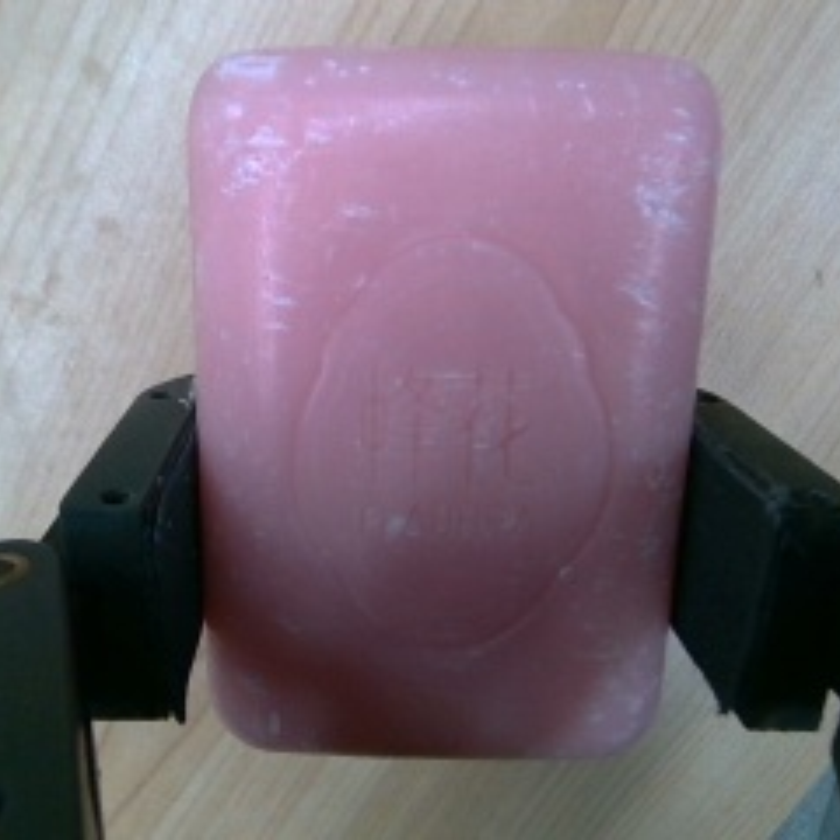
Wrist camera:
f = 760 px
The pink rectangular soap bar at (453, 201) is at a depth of 6.7 cm.
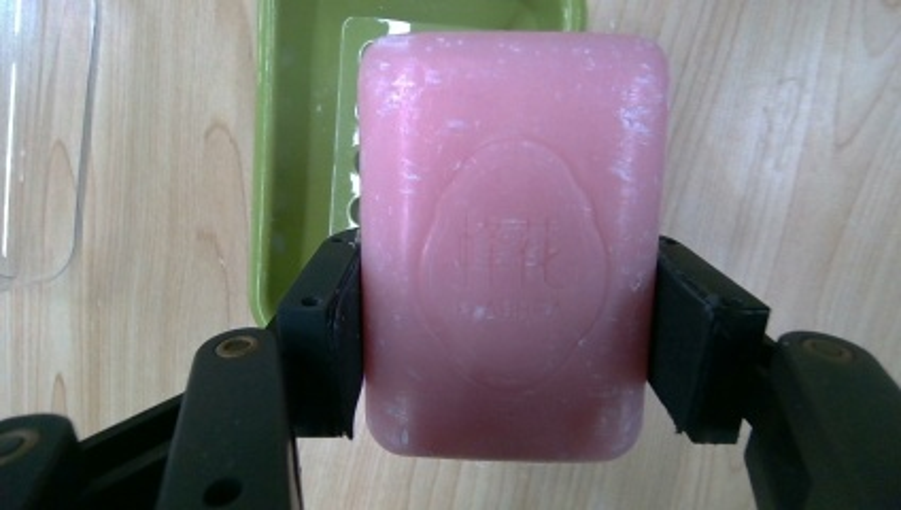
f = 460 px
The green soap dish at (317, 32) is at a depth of 14.9 cm.
